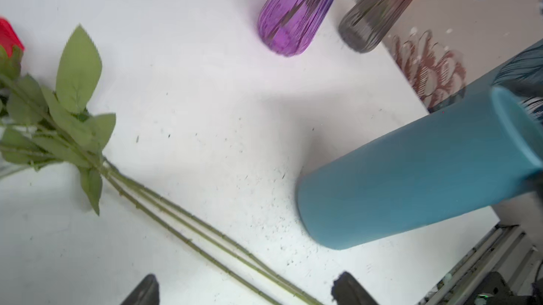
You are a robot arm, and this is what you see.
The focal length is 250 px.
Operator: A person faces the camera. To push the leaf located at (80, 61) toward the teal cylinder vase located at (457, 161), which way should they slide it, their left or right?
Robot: left
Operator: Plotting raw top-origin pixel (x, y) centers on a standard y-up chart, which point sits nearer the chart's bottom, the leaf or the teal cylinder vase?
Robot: the leaf
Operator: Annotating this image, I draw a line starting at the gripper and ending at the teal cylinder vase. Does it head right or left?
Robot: right
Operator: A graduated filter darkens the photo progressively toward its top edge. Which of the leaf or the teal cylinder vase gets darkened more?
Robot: the leaf
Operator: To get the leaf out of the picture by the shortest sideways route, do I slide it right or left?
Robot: left
